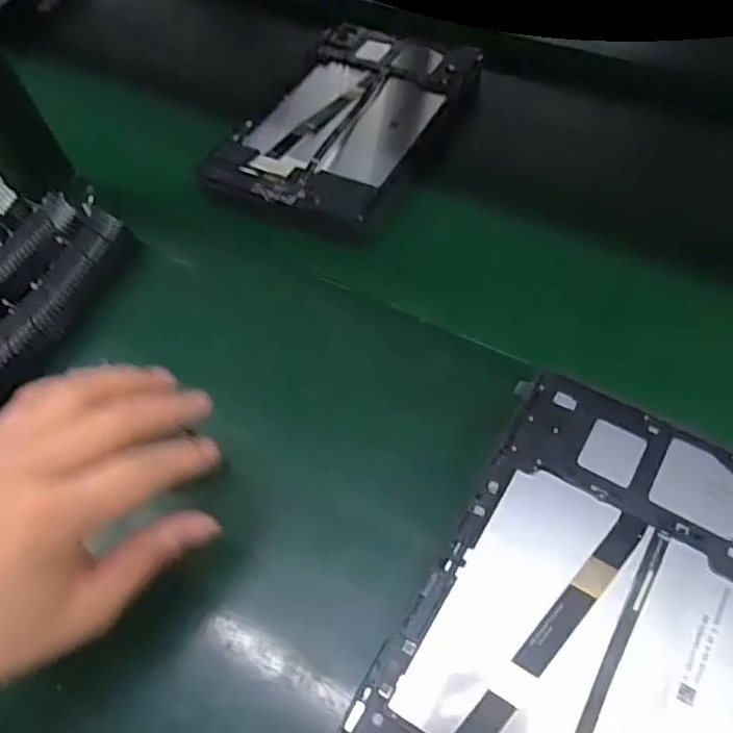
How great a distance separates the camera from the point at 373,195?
44.9 cm

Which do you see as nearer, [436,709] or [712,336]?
[436,709]

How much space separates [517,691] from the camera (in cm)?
26.9

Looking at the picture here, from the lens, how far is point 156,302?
0.438m

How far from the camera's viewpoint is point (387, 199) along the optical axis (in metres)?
0.460

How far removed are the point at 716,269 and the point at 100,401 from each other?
0.898 metres

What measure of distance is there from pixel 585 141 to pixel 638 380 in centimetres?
47.3

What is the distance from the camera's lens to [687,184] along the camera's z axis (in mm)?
912

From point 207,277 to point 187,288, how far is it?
0.056ft

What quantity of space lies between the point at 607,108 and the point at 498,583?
2.803ft

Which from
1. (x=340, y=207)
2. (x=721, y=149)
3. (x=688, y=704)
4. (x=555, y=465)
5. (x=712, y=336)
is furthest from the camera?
(x=721, y=149)

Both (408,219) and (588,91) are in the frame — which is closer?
(408,219)

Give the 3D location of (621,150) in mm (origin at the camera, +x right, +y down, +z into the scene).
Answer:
(391, -332, 936)

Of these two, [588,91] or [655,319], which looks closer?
[655,319]

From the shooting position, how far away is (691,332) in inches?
24.82

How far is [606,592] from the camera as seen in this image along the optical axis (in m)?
0.288

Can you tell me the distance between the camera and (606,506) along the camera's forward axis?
0.309 metres

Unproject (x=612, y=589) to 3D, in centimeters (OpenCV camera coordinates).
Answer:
(11.6, 10.6, 28.8)

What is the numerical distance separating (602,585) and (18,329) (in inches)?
15.03

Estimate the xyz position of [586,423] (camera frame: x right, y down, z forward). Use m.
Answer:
(0.122, 0.031, 0.336)

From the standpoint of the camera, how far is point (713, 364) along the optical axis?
0.610 meters

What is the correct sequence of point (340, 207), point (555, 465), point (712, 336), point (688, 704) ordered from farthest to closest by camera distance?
1. point (712, 336)
2. point (340, 207)
3. point (555, 465)
4. point (688, 704)

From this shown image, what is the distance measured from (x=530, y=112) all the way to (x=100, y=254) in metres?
0.750
